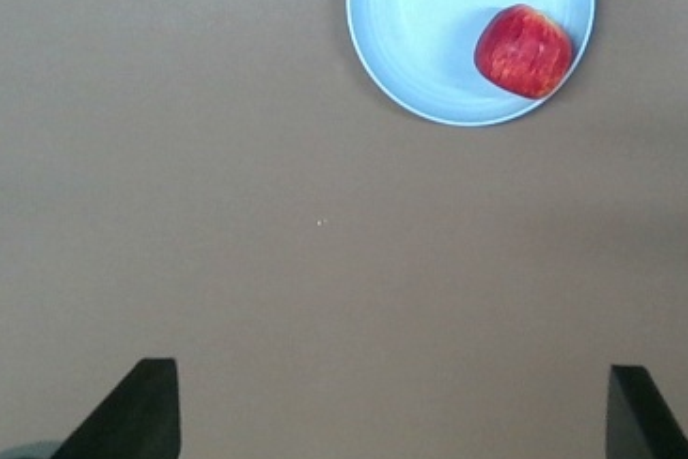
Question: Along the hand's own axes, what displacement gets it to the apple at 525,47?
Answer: 75 millimeters to the right, 92 millimeters up and 407 millimeters forward

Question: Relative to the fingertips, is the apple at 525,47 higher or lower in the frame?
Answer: higher

